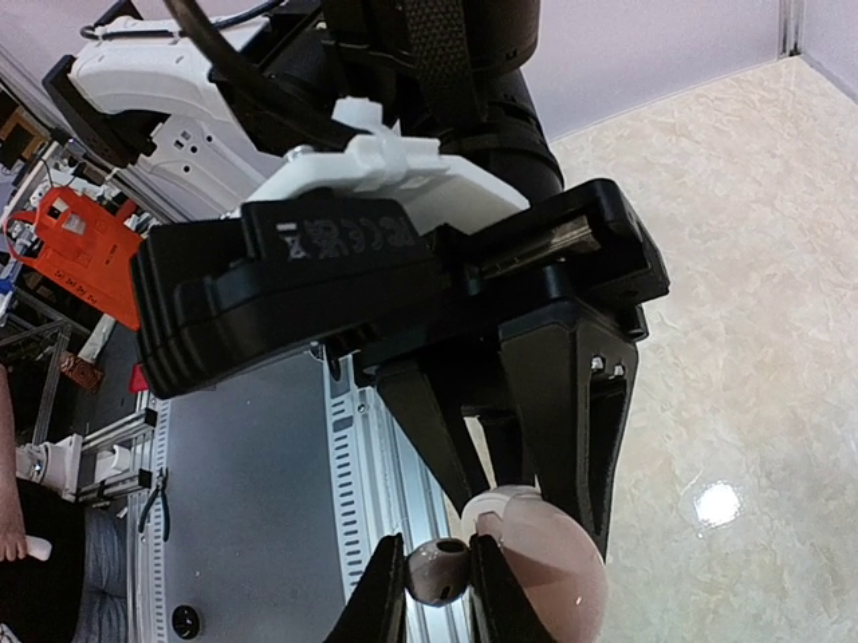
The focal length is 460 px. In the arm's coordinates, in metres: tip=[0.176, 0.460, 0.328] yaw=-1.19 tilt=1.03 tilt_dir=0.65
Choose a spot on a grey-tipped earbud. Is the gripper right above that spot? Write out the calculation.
Grey-tipped earbud: pixel (439, 563)
Going straight down, the gripper lands at: (436, 555)
Offset right in the picture: about 0.004 m
Offset up in the picture: about -0.001 m
Picture right, in the arm's axes = (cos(yaw), sin(yaw)) = (cos(-1.19), sin(-1.19)) = (0.372, -0.928)
Picture up, in the arm's axes = (-sin(yaw), cos(yaw)) = (0.928, 0.372)
Move = offset right * picture right + offset up * picture up = 0.004 * (0.372, -0.928) + (-0.001) * (0.928, 0.372) = (0.001, -0.004) m
New position = tip + move = (0.176, 0.460) + (0.001, -0.004) = (0.177, 0.456) m
Length of the move = sqrt(0.001^2 + (-0.004)^2) = 0.004 m
Lined up (within 0.02 m)? 0.004 < 0.02, so yes
